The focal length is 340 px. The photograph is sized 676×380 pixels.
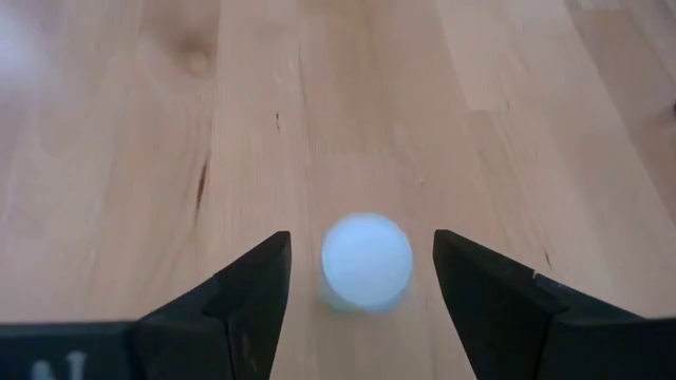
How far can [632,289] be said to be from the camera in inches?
6.33

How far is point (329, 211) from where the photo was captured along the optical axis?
6.59 inches

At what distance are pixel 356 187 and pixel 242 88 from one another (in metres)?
0.087

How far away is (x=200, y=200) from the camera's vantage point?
16.5cm

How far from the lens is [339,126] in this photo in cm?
18.8

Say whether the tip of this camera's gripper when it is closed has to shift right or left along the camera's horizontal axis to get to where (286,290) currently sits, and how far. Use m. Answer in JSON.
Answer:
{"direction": "left", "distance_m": 0.024}

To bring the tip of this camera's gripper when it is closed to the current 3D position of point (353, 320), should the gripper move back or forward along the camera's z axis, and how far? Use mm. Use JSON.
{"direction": "forward", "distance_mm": 39}

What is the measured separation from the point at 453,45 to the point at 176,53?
170mm

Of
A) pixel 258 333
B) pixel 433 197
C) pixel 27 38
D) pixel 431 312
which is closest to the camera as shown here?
pixel 258 333

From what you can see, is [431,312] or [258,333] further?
[431,312]

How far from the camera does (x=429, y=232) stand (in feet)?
0.545

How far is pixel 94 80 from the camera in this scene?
0.621ft

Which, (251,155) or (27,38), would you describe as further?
(27,38)

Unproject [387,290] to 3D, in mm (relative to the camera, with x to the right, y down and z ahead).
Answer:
(14, 29, 96)

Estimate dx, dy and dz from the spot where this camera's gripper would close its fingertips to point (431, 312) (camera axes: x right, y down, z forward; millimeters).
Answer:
(31, 37, 42)

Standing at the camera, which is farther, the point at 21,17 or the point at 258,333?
the point at 21,17

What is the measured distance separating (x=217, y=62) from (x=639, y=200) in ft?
0.805

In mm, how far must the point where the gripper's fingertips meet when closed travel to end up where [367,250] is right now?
11

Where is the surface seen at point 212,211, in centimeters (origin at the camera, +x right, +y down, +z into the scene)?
(-6.0, 1.1, 16.4)

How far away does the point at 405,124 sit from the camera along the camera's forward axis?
0.191m

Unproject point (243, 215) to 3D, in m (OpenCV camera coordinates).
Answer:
(-0.045, 0.013, 0.164)

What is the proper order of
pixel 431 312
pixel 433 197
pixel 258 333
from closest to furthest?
pixel 258 333
pixel 431 312
pixel 433 197

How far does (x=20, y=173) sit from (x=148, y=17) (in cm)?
11.5

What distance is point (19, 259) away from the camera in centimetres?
14.9

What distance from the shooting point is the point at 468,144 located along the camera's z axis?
18.8 centimetres

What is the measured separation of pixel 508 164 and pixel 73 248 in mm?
217

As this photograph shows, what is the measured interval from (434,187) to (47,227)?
7.29 inches
